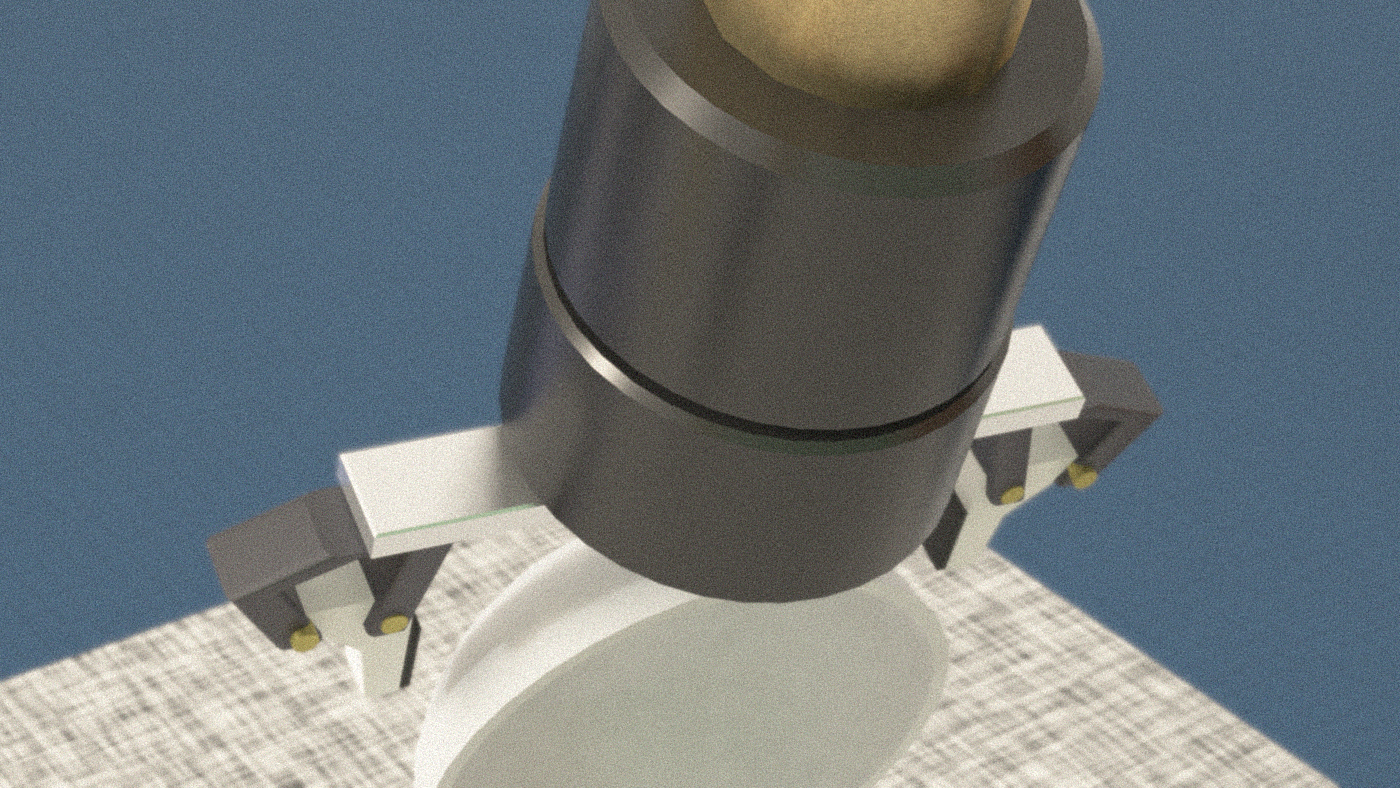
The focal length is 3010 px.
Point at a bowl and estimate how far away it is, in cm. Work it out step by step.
Pixel: (680, 685)
Opposite edges: (448, 663), (948, 663)
Apparent size = 948 - 448 = 500 px
Physical size ~ 9.3 cm
Distance from the camera = focal length * physical size / apparent size = 3010 * 9.3 / 500 = 56.0 cm
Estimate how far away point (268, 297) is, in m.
2.636
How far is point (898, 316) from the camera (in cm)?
42.5
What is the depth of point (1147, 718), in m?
0.774
